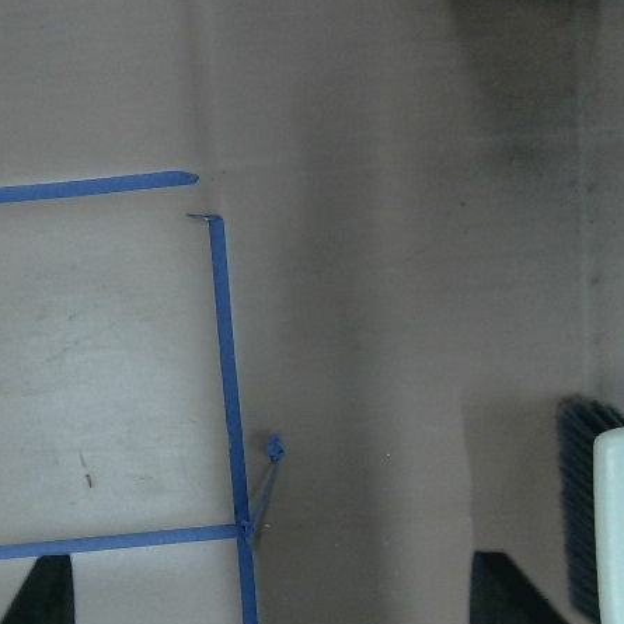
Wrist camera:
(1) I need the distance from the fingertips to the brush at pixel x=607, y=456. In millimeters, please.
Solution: 309
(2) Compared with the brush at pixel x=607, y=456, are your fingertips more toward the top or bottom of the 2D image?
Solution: bottom
